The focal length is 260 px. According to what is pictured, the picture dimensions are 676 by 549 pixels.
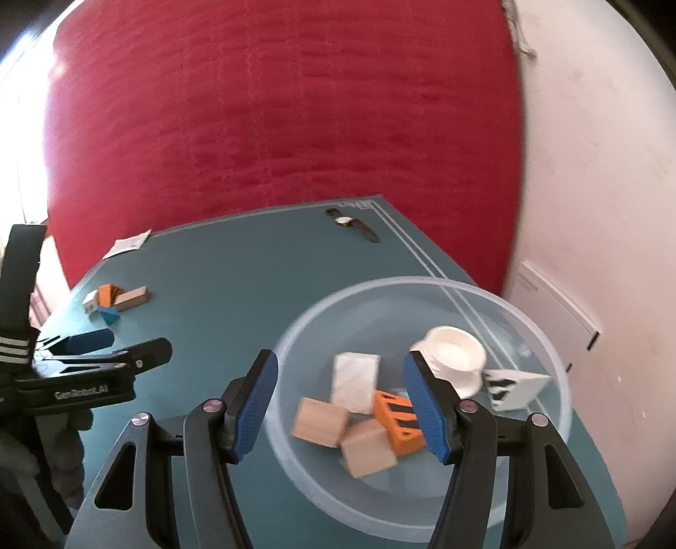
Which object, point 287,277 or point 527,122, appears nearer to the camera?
point 287,277

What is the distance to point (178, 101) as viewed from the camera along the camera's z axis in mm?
438

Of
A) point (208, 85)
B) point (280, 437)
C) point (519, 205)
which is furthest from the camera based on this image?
point (519, 205)

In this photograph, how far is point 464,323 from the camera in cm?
23.9

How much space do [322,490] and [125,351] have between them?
0.500 ft

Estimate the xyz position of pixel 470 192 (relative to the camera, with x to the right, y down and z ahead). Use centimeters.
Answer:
(37.9, -27.7, 65.8)

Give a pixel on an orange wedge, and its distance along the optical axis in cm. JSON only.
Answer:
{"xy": [399, 418], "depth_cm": 13.9}

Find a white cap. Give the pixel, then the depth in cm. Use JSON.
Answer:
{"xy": [454, 351], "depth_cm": 18.4}

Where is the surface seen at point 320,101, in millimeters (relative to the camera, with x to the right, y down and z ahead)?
(-44, -439, 504)

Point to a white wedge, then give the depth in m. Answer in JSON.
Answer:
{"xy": [515, 387], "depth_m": 0.139}

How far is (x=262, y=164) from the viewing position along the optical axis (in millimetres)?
569

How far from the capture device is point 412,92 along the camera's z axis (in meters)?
0.502

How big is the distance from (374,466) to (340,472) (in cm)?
2.2

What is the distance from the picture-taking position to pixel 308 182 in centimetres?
60.7

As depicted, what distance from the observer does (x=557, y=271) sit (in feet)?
1.936

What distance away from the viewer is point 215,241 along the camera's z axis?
0.468m

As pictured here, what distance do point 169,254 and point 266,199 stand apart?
28.0 centimetres

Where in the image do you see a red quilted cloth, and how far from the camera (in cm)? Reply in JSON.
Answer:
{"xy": [288, 126], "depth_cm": 52.8}

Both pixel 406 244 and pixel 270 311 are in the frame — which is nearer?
pixel 270 311

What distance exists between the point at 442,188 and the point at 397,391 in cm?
62.7

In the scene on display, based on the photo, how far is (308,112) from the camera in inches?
20.25
